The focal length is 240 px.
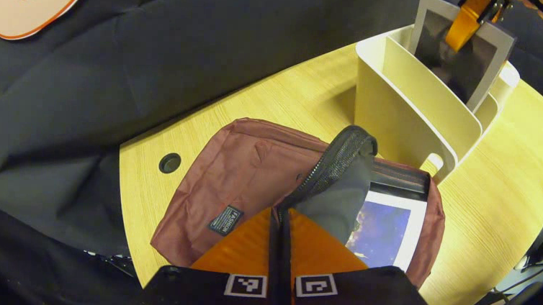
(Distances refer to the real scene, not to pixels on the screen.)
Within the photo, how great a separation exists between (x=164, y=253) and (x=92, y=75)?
334mm

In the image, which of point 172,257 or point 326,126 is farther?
point 326,126

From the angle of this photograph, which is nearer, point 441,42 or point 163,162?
point 441,42

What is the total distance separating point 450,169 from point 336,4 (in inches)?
17.05

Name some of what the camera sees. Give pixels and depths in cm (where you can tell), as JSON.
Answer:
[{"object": "blue cover", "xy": [385, 229]}, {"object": "table", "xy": [503, 196]}, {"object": "maroon schoolbag", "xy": [244, 174], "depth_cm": 32.5}, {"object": "white bookshelf", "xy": [402, 106], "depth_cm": 26.4}]

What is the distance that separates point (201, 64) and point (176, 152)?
0.222 metres

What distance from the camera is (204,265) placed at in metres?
0.084

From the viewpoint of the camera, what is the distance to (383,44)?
319mm

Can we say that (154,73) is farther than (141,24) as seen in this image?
Yes

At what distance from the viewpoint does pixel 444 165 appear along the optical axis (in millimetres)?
236

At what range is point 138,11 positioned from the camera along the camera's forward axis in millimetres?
237

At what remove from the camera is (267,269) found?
0.279 feet

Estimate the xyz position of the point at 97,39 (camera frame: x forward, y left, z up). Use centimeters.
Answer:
(23.7, 27.1, 18.3)

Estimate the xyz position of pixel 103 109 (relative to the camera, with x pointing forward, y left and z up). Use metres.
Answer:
(0.352, 0.326, 0.080)

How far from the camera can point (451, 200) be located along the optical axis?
30.6 centimetres

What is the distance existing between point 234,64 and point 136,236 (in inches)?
17.50

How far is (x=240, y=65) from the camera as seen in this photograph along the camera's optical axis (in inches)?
17.44

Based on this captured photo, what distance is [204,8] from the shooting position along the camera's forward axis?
286 millimetres
